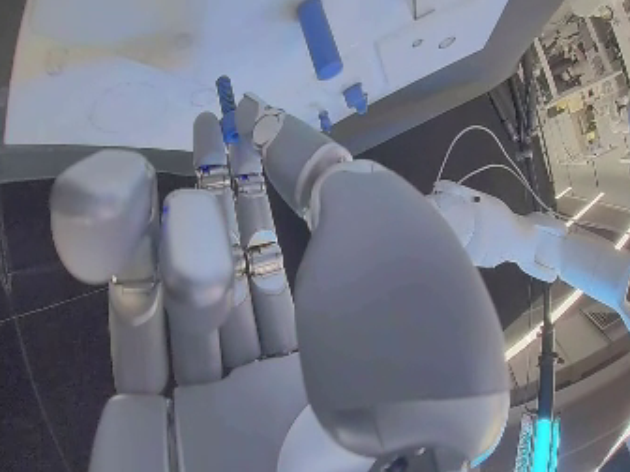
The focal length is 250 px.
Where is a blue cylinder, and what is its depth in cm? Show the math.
Pixel: (323, 55)
Edge pixels: (306, 1), (332, 77)
Span in the image = √((332 − 306)² + (77 − 1)²) = 80 px
Physical span ≈ 4.3 cm
Distance = focal length × physical span ÷ span in the image = 250 × 4.3 ÷ 80 = 13.4 cm
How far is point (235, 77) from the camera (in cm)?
19.3
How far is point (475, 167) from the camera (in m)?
0.679
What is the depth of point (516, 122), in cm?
61.7
